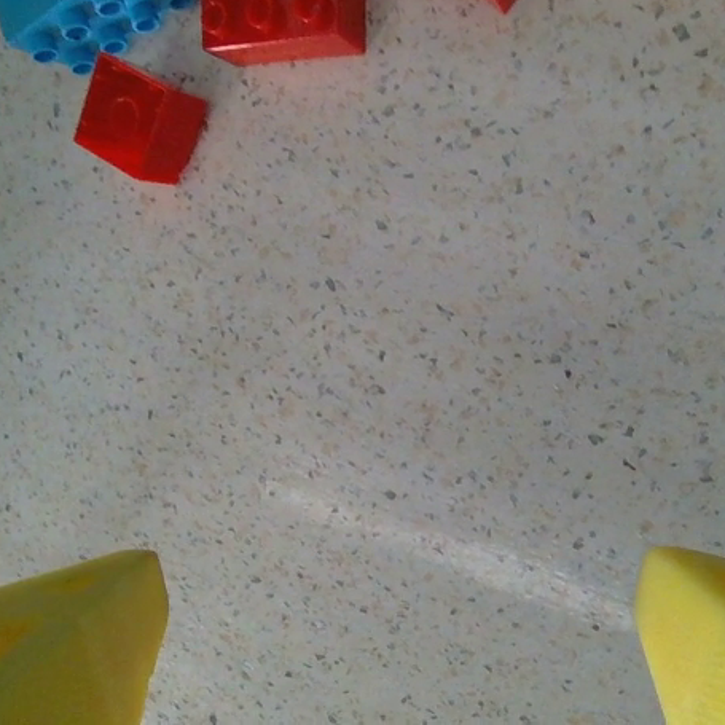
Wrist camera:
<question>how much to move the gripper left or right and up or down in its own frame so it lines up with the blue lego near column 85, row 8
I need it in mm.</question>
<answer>You'd move 102 mm left and 83 mm up.</answer>
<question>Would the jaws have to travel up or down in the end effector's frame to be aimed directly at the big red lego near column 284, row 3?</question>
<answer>It's up.</answer>
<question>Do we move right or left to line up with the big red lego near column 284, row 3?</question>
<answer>left</answer>
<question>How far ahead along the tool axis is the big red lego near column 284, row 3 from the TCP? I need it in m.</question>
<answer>Looks like 0.14 m.</answer>
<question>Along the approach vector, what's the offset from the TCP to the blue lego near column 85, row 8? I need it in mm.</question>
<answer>162 mm forward.</answer>
